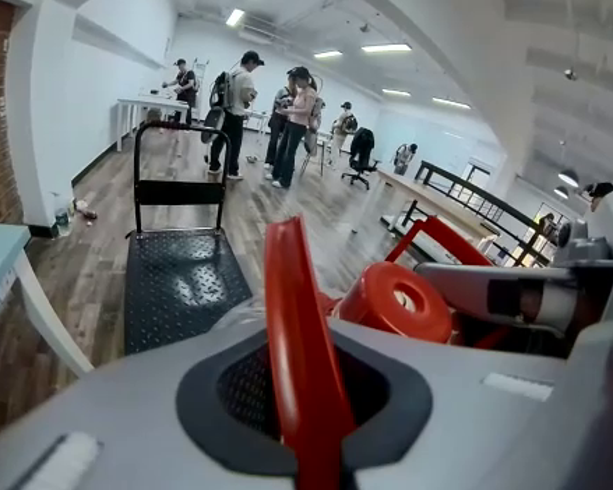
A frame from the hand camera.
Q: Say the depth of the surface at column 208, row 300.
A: Somewhere near 0.90 m.
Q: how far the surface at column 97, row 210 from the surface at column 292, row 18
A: The distance is about 5.89 m.
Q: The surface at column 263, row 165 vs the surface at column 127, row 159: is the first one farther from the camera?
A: yes
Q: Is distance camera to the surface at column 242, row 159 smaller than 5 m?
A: yes
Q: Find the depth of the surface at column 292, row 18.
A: About 3.38 m.
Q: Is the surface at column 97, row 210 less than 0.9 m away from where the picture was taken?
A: no
